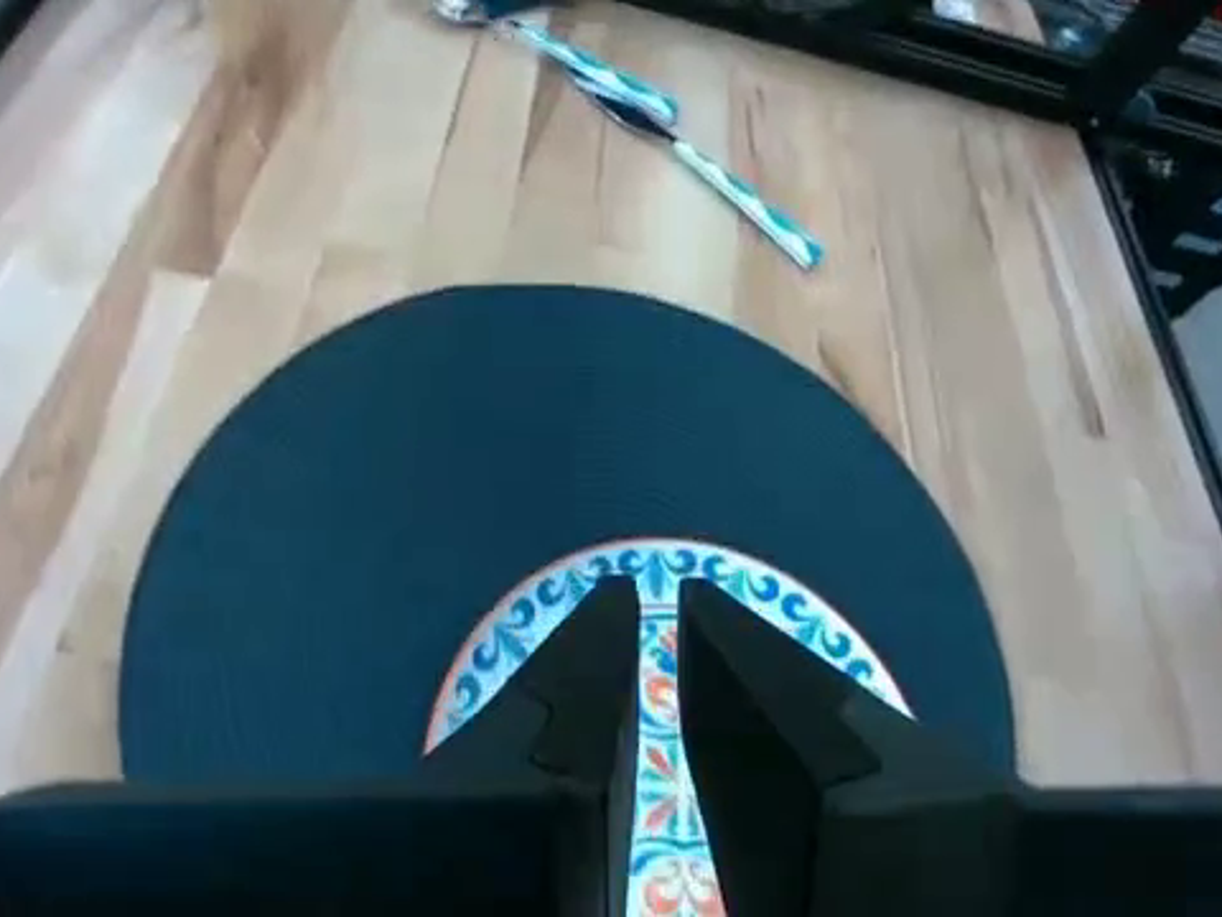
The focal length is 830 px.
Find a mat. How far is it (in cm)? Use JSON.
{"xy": [523, 436], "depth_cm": 39.6}
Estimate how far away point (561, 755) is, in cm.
6.1
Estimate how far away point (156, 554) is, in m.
0.331
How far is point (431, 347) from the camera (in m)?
0.411
